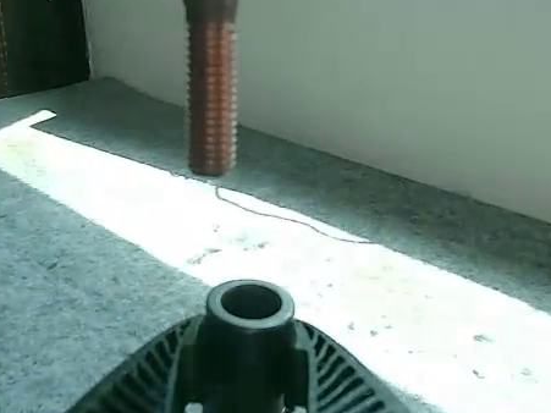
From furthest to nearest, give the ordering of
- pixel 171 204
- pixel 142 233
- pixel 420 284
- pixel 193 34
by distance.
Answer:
pixel 171 204
pixel 142 233
pixel 420 284
pixel 193 34

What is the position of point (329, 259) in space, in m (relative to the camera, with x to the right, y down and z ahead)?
(0.038, 0.038, 0.390)

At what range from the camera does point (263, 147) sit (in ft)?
1.88

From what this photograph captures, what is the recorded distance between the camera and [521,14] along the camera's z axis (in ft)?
1.35

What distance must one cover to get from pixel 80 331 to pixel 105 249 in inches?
3.38

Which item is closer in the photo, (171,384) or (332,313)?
(171,384)

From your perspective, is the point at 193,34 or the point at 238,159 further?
the point at 238,159

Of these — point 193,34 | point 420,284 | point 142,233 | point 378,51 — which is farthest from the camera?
point 378,51

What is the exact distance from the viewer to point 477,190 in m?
0.48

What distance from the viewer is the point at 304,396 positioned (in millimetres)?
111

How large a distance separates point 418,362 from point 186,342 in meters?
0.22

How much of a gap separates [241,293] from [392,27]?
40.9 cm

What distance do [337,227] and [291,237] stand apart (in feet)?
0.13

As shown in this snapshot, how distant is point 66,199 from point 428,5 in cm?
33.4

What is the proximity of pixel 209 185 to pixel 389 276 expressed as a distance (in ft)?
0.62

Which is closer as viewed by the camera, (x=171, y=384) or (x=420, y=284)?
(x=171, y=384)

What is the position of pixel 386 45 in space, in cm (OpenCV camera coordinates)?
(9.7, -14.0, 48.9)

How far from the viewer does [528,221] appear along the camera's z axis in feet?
1.48

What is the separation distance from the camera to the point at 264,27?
56.5cm

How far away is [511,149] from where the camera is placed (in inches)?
17.83

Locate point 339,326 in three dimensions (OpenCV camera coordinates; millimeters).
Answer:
(38, 72, 327)

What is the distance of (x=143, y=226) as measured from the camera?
16.55 inches

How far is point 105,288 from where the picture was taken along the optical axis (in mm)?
351
